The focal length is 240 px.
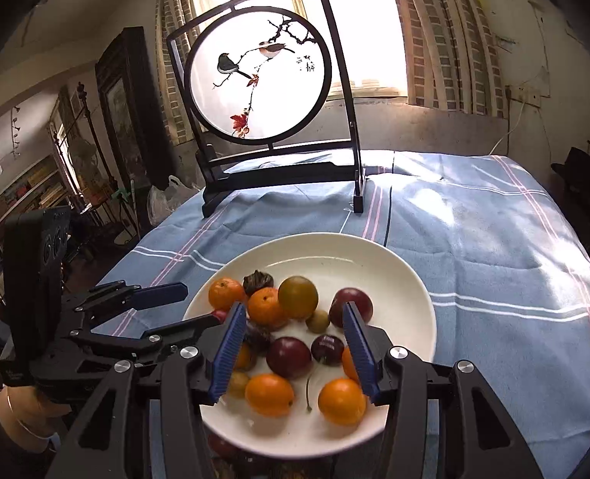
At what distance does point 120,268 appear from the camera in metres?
0.40

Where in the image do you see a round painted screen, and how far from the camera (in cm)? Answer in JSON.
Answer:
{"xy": [257, 78], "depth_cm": 37.4}

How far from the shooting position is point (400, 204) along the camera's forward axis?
15.32 inches

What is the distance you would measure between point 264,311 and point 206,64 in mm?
474

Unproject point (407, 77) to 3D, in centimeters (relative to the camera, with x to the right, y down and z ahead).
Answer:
(42.7, -62.4, 67.3)

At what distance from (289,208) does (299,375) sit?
1.093ft

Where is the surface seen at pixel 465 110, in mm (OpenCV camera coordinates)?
(642, -497, 624)

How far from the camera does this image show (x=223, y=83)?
1.262 ft

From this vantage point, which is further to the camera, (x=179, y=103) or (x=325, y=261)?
(x=179, y=103)

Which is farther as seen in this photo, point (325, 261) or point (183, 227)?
point (183, 227)

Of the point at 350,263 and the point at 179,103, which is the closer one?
the point at 350,263

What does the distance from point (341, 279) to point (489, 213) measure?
300mm

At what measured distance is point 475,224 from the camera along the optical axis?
297mm

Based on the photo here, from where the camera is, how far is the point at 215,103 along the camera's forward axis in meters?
0.41

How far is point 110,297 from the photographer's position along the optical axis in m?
0.15

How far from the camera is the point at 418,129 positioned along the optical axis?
887 millimetres

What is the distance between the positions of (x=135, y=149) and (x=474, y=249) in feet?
6.08

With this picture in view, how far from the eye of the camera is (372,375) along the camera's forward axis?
0.07 m
